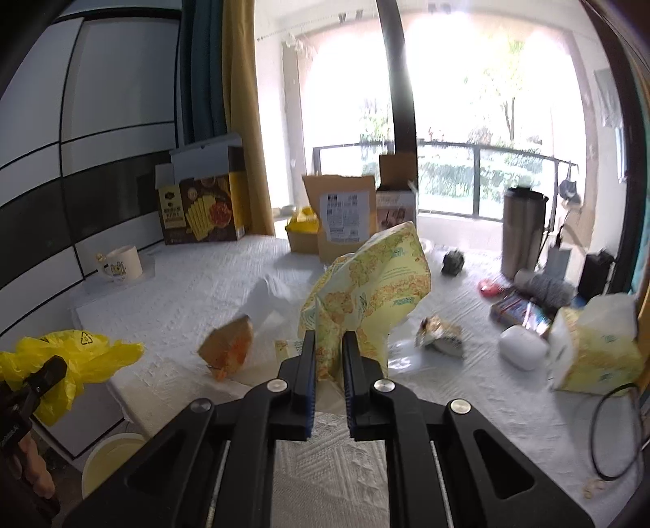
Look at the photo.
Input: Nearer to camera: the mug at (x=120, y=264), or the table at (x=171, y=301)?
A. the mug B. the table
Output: B
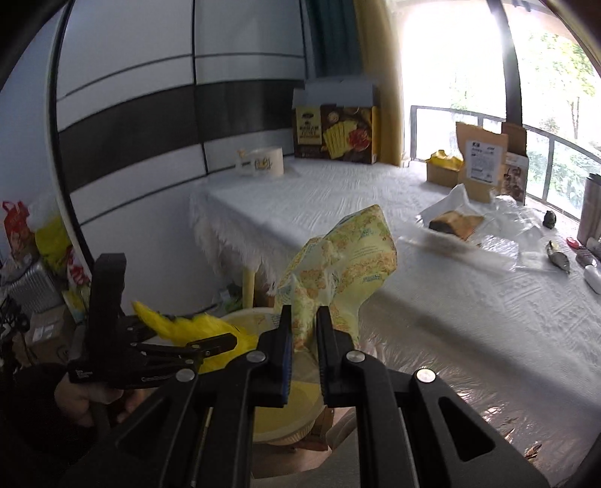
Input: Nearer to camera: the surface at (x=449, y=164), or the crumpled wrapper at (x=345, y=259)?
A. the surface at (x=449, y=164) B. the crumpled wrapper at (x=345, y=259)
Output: B
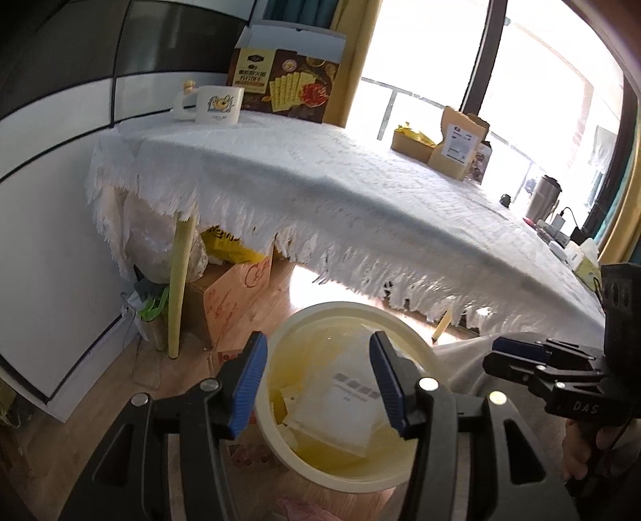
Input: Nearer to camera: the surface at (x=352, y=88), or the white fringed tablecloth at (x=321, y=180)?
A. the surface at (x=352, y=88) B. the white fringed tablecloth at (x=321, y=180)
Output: B
